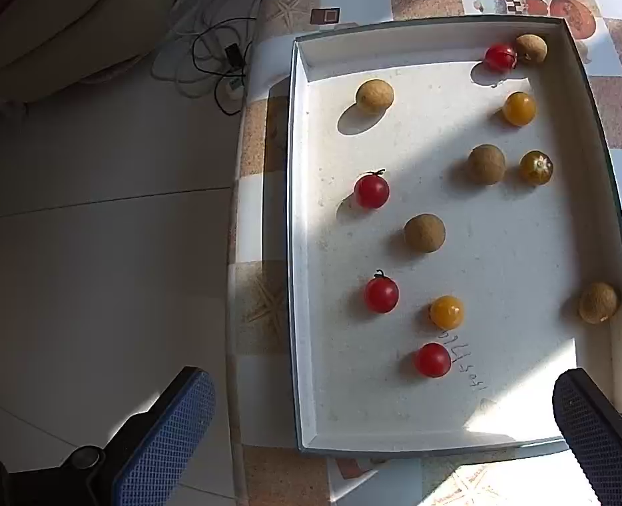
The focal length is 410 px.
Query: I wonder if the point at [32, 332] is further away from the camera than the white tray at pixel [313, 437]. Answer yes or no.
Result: yes
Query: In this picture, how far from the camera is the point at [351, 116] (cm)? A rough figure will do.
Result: 29 cm
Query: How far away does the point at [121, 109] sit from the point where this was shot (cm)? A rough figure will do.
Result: 118 cm
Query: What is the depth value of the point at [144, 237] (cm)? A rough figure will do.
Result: 105 cm
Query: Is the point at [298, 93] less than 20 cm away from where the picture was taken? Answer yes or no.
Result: no
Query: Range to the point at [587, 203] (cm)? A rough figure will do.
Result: 23 cm
